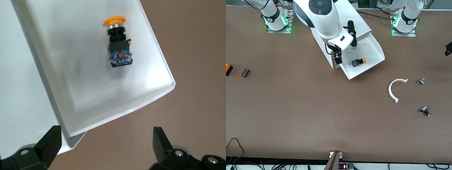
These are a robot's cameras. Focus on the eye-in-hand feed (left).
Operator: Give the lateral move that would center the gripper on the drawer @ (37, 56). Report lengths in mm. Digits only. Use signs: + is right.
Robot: -108
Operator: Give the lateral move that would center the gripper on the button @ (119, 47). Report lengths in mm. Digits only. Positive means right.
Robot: 12
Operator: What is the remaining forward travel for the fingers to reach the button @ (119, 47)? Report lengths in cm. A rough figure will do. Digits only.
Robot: 10
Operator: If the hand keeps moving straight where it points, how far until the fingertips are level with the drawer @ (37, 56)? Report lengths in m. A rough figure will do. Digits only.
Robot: 0.08
